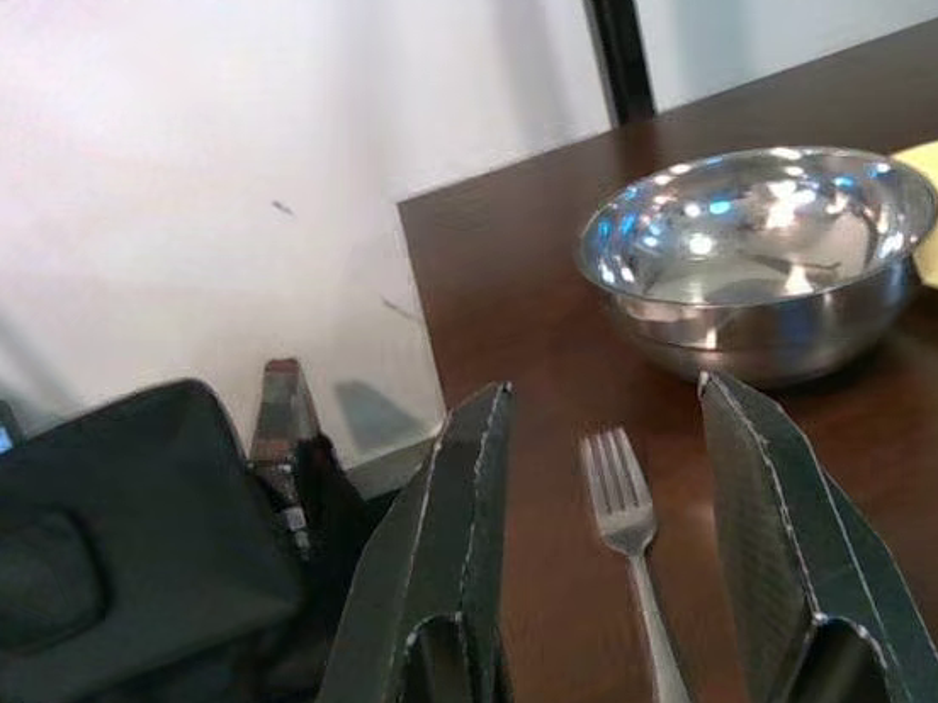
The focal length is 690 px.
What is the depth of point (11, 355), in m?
0.990
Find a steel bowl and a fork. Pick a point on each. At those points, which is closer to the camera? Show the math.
Steel bowl: at (765, 253), depth ≈ 35.9 cm
Fork: at (631, 532), depth ≈ 27.1 cm
Comparison: 27.1 < 35.9
Closer to the camera: fork
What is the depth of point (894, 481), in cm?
25.9
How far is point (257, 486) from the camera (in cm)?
83.9
